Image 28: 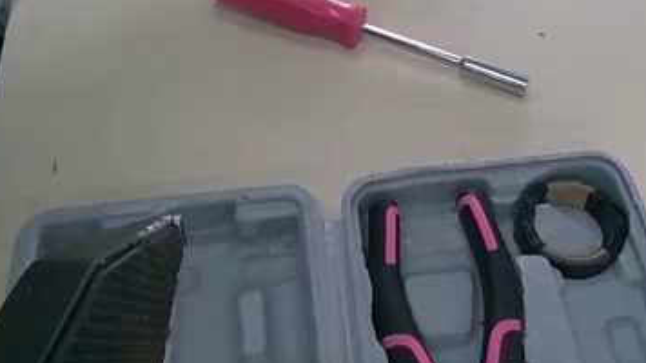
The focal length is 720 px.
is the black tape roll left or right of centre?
Right
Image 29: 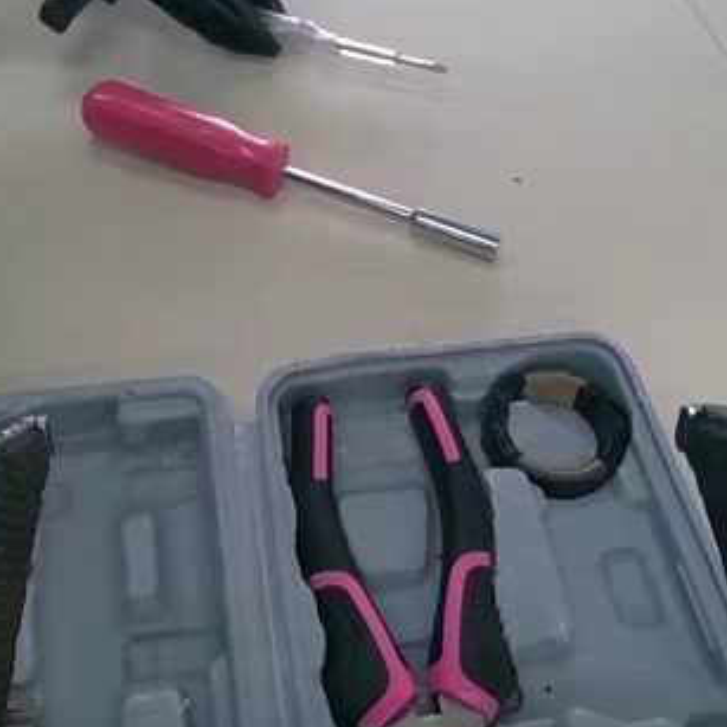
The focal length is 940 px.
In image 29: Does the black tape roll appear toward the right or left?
Right
